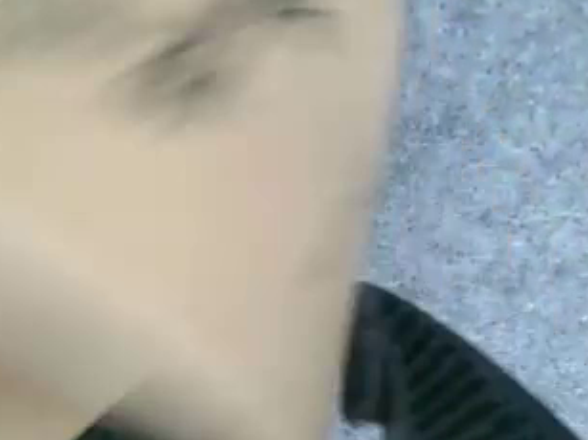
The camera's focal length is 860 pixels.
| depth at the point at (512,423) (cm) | 9.8 |
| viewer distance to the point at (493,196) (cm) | 17.9 |
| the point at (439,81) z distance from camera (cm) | 16.8 |
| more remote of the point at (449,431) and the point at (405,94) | point at (405,94) |
